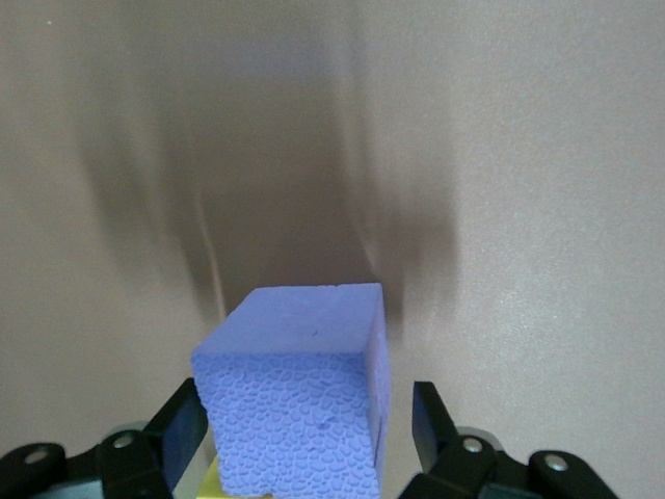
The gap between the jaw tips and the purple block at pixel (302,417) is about 42 millimeters.
